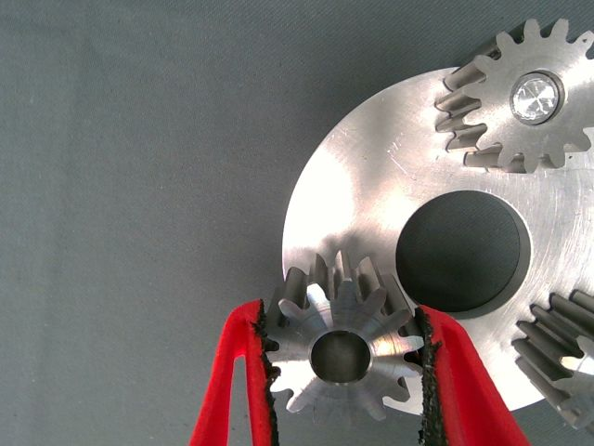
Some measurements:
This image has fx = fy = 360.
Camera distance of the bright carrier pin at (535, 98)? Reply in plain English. The z-distance from the camera to the bright carrier pin at (535, 98) is 10.1cm.
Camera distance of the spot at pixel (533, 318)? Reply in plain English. The z-distance from the camera to the spot at pixel (533, 318) is 13.5cm.
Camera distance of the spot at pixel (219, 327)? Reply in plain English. The z-distance from the camera to the spot at pixel (219, 327) is 15.1cm.
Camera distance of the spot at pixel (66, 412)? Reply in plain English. The z-distance from the camera to the spot at pixel (66, 412) is 16.2cm.
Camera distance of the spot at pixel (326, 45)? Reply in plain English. The z-distance from the camera to the spot at pixel (326, 45) is 13.1cm.
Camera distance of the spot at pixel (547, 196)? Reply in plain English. The z-distance from the camera to the spot at pixel (547, 196) is 12.7cm.
